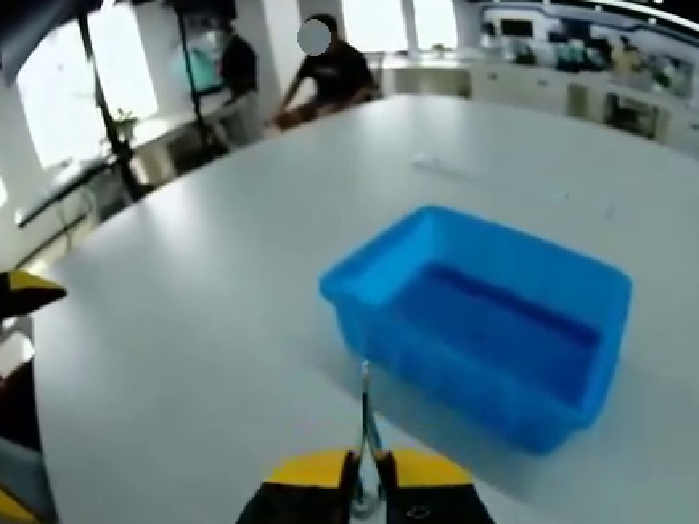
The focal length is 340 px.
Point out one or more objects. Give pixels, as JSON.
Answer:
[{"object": "tweezers", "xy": [365, 410]}]

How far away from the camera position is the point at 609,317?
0.174 meters

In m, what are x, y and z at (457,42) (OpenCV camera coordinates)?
(1.889, -4.047, 5.073)

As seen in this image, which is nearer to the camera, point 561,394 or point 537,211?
point 561,394

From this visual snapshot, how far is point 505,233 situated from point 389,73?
3102 mm

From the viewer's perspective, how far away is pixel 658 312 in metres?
0.196

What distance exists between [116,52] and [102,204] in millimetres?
2481

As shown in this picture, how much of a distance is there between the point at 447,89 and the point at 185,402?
12.055ft

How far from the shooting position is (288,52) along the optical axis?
11.133 feet

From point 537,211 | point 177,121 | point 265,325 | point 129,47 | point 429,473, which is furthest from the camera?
point 129,47

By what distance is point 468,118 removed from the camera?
72.5 centimetres

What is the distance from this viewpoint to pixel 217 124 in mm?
2051

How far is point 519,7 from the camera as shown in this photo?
3719mm

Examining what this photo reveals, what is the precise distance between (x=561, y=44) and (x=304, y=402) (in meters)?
5.415

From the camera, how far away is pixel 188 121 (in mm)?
1804

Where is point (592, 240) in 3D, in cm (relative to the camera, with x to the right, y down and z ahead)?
(24.9, -2.6, 28.7)

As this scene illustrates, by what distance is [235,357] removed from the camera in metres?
0.239
